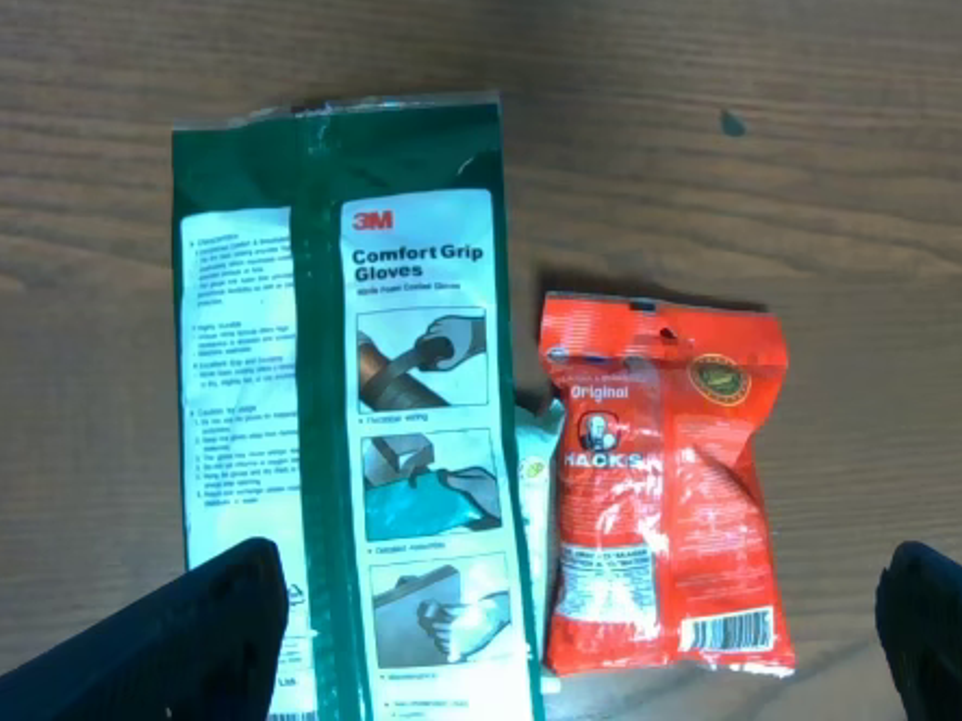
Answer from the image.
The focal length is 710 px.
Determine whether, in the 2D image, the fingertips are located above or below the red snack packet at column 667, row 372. Below.
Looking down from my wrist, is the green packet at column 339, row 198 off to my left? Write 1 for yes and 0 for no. 1
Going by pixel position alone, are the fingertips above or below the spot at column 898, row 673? Above.
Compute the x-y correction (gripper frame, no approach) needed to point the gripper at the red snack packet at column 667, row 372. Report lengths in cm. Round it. Right 4 cm and down 8 cm.
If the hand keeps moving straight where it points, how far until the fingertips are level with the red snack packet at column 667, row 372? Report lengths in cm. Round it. 19 cm.
